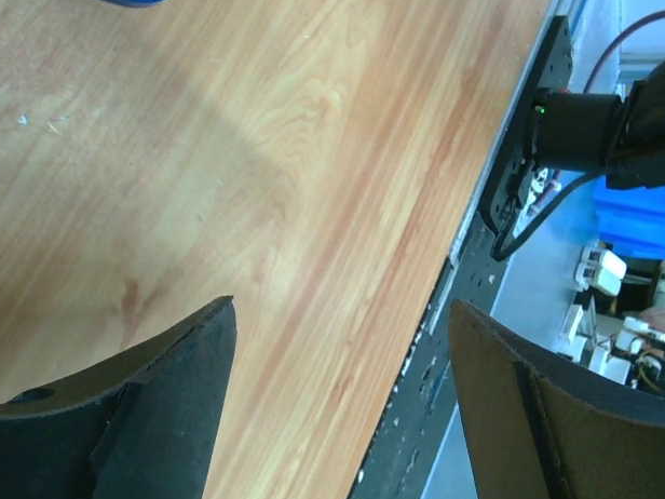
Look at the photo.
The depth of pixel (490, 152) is 35.3 cm.
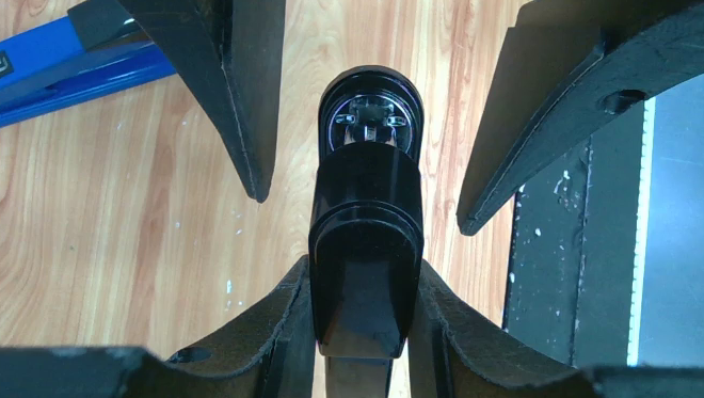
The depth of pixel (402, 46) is 36.1 cm.
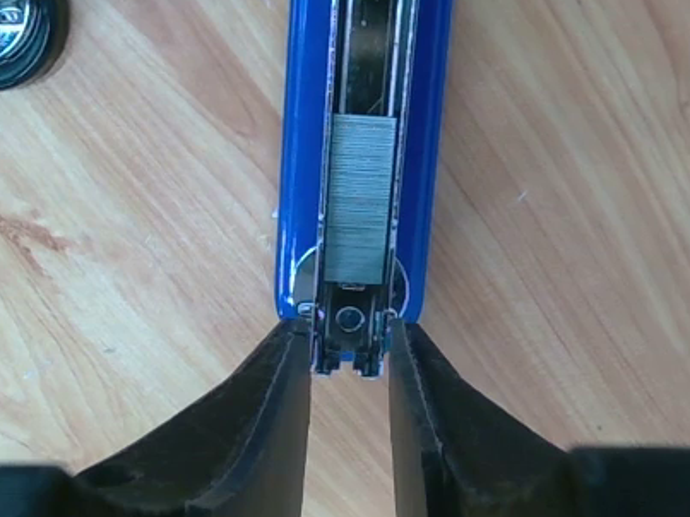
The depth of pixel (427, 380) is 10.7 cm.
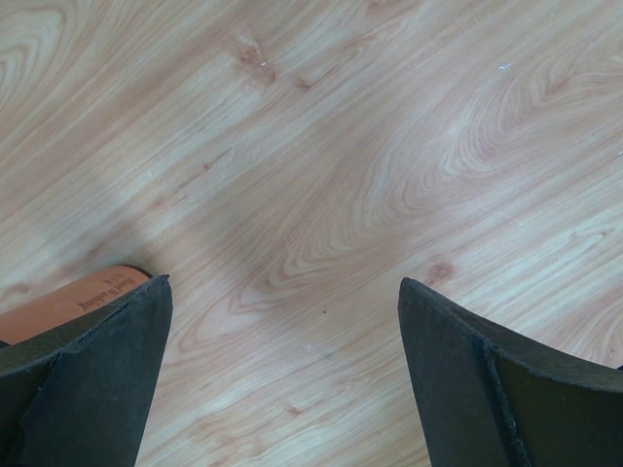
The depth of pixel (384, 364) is 27.3 cm.
